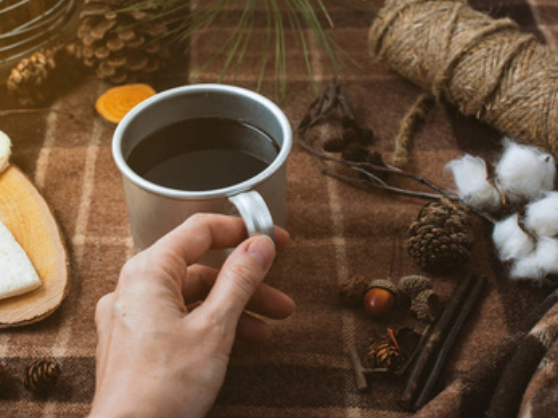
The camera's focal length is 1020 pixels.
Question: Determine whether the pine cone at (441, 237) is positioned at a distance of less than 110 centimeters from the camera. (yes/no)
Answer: Yes.

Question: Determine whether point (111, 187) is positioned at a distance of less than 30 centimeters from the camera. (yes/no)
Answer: No.

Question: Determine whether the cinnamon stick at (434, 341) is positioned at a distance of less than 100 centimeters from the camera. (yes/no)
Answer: Yes.

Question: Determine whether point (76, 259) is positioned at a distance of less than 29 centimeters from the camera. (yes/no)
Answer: No.

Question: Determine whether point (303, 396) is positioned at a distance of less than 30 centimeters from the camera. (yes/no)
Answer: No.

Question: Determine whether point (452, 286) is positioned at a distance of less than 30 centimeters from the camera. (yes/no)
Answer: No.

